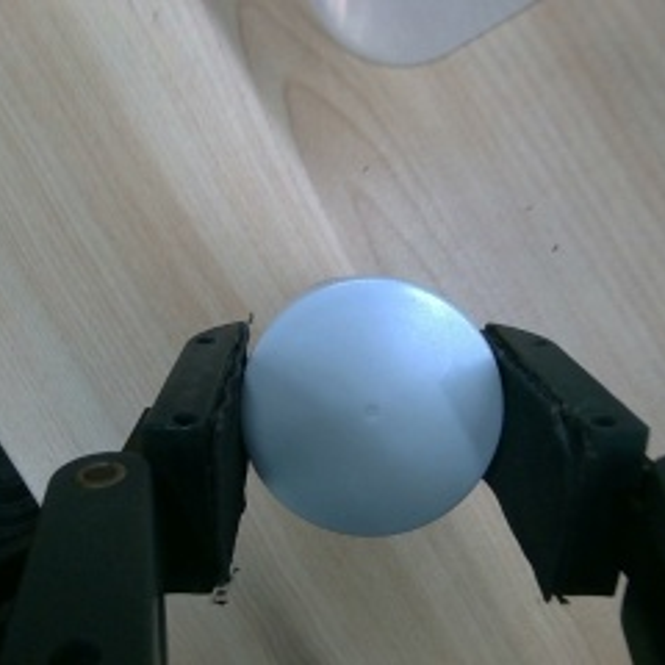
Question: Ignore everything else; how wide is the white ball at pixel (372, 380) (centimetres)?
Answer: Approx. 3.8cm

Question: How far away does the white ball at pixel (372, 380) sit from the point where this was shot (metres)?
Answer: Approx. 0.087m

